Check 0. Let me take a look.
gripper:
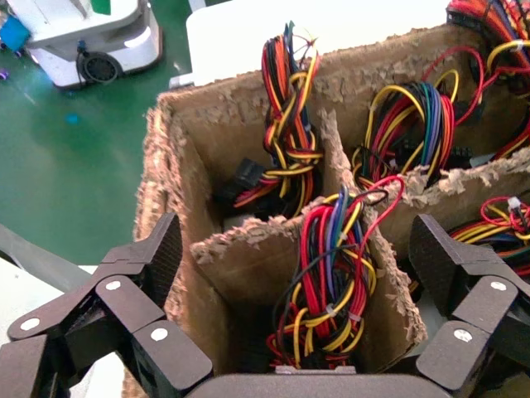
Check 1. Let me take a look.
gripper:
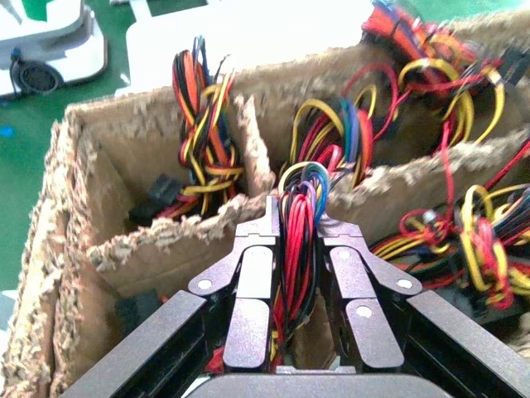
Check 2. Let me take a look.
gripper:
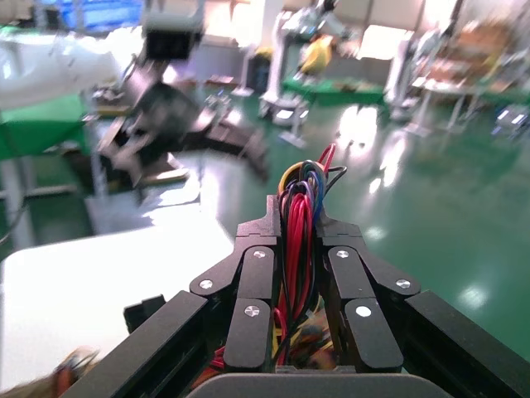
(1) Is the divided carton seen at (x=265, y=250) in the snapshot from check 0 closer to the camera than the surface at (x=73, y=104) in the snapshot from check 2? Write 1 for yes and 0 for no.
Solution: 1
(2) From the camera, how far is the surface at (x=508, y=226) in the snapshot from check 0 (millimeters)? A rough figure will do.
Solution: 209 millimeters
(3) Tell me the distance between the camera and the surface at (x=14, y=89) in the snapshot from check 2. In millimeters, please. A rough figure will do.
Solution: 467 millimeters
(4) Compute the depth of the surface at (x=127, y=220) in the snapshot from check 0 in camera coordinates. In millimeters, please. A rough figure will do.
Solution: 1412 millimeters
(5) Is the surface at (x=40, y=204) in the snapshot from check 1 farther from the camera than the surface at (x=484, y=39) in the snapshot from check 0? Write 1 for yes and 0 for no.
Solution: 0
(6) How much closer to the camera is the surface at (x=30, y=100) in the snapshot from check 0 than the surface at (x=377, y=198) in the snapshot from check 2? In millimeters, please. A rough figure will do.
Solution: 765 millimeters
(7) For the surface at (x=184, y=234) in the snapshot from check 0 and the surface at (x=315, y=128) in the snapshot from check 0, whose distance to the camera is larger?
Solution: The surface at (x=315, y=128) in the snapshot from check 0
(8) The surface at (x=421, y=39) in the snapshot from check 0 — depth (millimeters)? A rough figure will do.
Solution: 235 millimeters
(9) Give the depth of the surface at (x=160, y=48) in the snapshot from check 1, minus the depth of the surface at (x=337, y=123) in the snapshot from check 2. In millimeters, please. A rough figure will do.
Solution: -3564 millimeters
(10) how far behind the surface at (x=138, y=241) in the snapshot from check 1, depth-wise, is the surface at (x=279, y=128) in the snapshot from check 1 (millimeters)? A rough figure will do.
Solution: 81 millimeters
